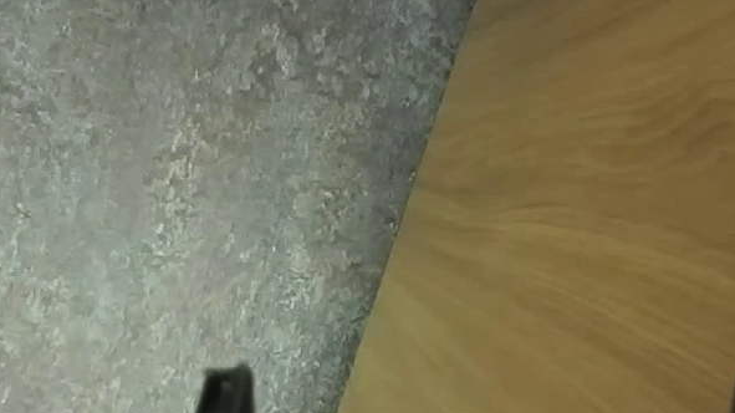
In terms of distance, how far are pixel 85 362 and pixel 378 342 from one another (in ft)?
1.068

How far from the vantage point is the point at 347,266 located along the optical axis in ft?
2.941

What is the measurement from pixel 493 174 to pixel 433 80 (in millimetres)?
357

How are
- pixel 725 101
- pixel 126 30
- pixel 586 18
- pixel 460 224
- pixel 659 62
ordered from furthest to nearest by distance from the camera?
1. pixel 126 30
2. pixel 460 224
3. pixel 586 18
4. pixel 659 62
5. pixel 725 101

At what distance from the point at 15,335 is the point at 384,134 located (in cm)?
40.9

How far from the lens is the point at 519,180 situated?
501mm

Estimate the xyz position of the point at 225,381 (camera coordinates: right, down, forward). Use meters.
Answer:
(-0.024, 0.029, 0.149)

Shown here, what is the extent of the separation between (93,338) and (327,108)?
0.319 meters

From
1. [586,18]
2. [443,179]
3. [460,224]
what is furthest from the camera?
[443,179]

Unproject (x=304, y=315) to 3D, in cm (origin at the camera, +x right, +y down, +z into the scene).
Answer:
(-6.3, 10.8, 89.4)

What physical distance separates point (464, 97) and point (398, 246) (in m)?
0.139

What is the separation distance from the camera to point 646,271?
31.7 centimetres

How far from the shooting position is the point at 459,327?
0.513 meters

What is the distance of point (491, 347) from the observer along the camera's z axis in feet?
1.454

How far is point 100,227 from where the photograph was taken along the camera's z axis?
86.8 centimetres

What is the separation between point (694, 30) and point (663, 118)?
0.034 meters

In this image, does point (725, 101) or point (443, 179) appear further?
point (443, 179)

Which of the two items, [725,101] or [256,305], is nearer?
[725,101]

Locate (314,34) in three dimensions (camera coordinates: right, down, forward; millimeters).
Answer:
(-52, -162, 883)

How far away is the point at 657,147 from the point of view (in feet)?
1.132

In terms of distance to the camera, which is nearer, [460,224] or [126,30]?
[460,224]

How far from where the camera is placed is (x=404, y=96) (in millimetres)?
896

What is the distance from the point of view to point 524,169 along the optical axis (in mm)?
498
